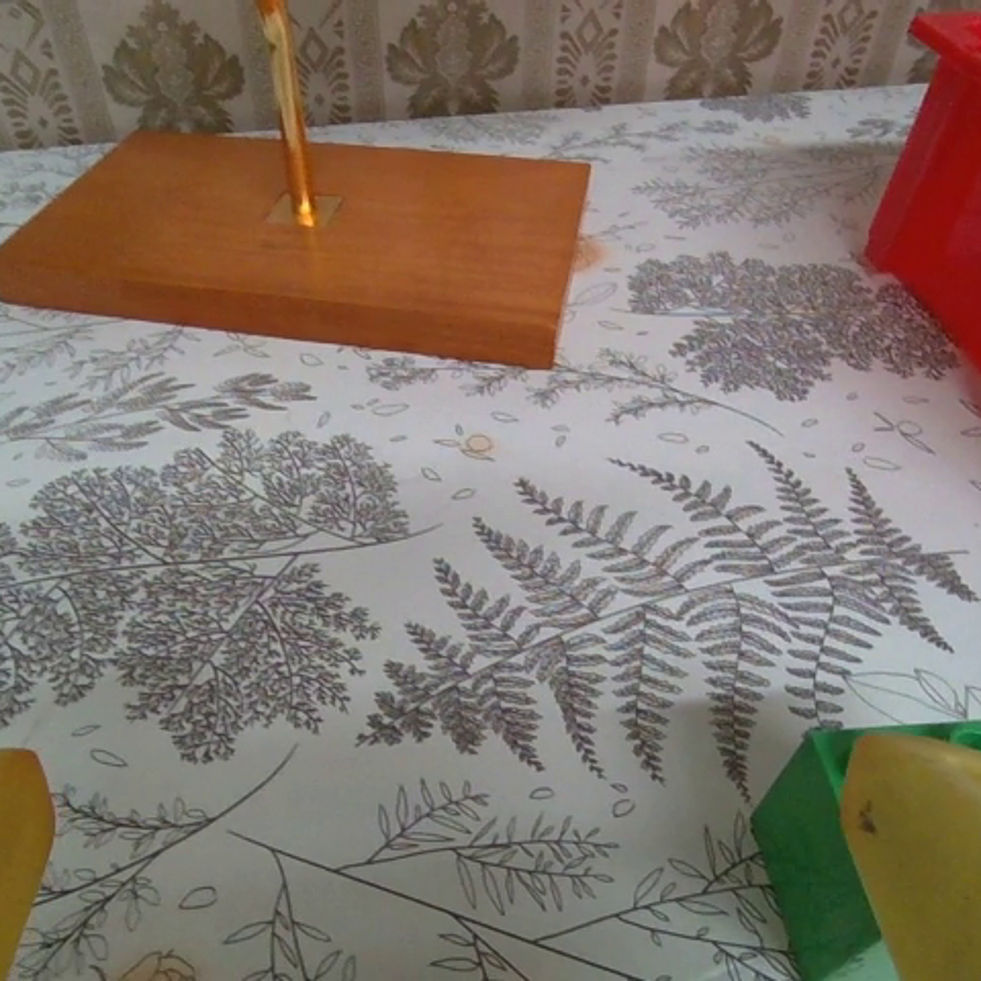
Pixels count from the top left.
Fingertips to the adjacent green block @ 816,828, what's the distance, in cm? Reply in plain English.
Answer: 8.0 centimetres from the fingertips.
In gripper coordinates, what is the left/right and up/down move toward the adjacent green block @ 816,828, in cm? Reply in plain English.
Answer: Go 6.4 centimetres to the right and 3.9 centimetres down.
